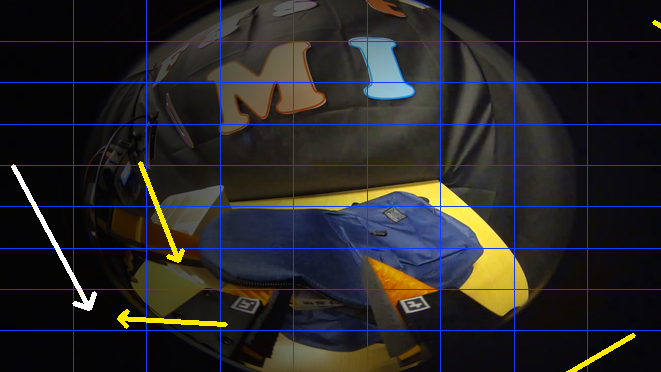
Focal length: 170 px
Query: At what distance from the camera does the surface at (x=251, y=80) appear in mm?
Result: 380
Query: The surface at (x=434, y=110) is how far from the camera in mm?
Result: 437
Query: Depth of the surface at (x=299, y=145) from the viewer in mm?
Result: 533
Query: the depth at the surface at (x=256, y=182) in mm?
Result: 619
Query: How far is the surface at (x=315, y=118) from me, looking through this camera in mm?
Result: 481
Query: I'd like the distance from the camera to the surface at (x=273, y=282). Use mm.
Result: 90
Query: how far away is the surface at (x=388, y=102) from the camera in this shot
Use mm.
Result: 441
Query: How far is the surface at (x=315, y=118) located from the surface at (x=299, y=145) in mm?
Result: 120
